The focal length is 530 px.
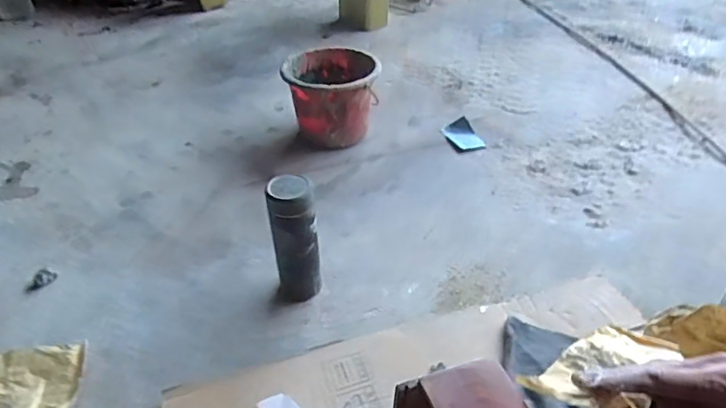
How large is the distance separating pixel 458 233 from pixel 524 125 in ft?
1.377

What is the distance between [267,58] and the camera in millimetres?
1454

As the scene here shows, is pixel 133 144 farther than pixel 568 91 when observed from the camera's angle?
No

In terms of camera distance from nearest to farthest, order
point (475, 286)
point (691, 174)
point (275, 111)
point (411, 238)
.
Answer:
point (475, 286)
point (411, 238)
point (691, 174)
point (275, 111)

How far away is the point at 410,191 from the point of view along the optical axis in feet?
3.523

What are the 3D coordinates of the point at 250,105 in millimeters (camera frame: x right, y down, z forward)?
(-276, -243, 1305)

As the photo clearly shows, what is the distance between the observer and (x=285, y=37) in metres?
1.589

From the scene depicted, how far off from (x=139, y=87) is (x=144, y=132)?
0.518ft

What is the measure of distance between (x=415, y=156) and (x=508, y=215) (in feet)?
0.843

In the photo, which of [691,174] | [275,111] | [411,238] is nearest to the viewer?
[411,238]

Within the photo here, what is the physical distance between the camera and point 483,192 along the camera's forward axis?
1.071m

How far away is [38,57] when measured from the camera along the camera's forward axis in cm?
153.2

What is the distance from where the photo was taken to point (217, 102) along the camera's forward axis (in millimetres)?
1302

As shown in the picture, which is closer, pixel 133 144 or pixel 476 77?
pixel 133 144

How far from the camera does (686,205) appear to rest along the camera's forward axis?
1.018m

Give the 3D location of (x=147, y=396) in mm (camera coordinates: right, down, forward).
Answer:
(-296, 264, 728)

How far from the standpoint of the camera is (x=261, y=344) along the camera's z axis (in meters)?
0.799

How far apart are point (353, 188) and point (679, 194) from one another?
0.641m

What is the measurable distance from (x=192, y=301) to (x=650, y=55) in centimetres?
143.8

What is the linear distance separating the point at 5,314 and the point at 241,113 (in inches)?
25.91

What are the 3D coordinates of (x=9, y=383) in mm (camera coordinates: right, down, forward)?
(-491, 250, 739)

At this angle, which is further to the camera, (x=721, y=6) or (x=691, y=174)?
(x=721, y=6)

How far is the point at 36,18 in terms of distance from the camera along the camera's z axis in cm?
184.4
